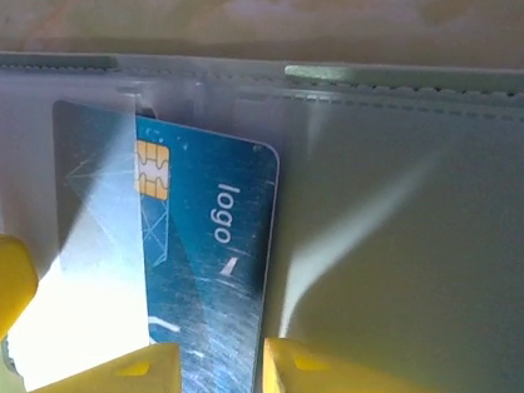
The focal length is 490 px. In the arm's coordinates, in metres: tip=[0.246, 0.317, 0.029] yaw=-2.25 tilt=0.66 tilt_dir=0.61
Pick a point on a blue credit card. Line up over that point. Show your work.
Blue credit card: at (209, 235)
Where the gripper would land: (239, 349)
Offset right in the picture ≈ -0.005 m
Offset up in the picture ≈ 0.024 m
Picture right, in the arm's axes = (cos(yaw), sin(yaw)) = (cos(-2.25), sin(-2.25)) = (-0.628, -0.778)
Picture up, in the arm's axes = (-sin(yaw), cos(yaw)) = (0.778, -0.628)
Move = offset right × picture right + offset up × picture up = -0.005 × (-0.628, -0.778) + 0.024 × (0.778, -0.628) = (0.022, -0.011) m
Goal = tip + move = (0.246, 0.317) + (0.022, -0.011) = (0.268, 0.306) m
Length of the move = √(0.022² + (-0.011)²) = 0.025 m
Already lined up (within 0.02 m)? 0.025 ≥ 0.02, so no
